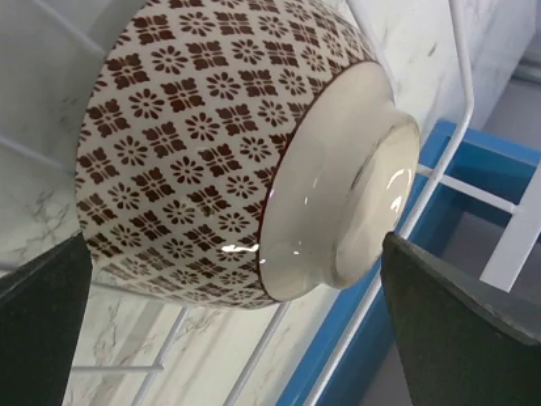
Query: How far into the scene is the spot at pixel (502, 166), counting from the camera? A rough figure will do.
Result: approx. 42 cm
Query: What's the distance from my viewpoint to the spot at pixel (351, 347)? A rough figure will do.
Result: approx. 45 cm
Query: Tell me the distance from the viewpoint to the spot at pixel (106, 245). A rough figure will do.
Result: approx. 14 cm
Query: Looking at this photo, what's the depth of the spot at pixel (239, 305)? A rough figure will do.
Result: approx. 14 cm
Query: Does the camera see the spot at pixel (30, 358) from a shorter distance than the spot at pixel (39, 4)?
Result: yep
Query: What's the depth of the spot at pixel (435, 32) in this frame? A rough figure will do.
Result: approx. 35 cm
